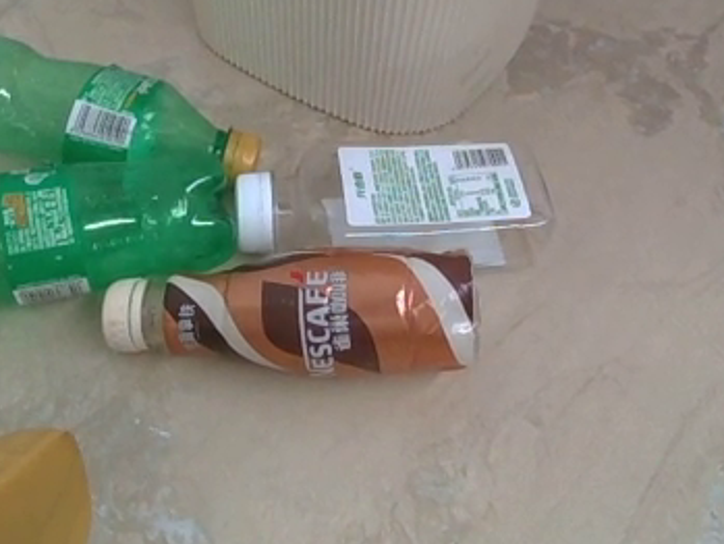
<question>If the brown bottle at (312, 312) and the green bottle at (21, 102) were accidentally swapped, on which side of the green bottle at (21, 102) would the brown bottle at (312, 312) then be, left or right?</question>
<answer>Left.</answer>
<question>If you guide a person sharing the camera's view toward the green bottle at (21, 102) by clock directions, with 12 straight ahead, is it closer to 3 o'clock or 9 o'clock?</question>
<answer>9 o'clock.</answer>
